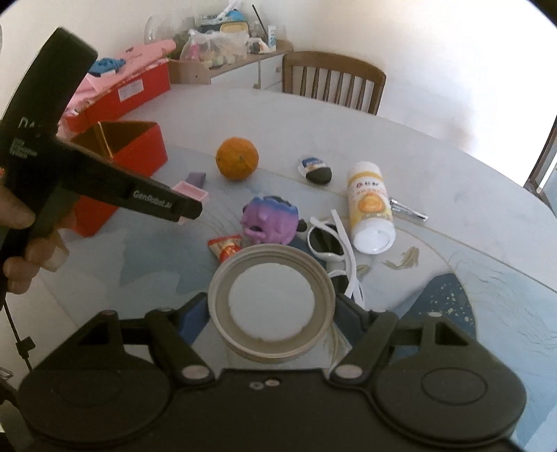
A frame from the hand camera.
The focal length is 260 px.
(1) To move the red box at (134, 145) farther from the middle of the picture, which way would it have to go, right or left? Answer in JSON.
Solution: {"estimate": "left"}
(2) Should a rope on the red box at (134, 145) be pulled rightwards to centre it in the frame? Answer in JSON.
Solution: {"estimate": "yes"}
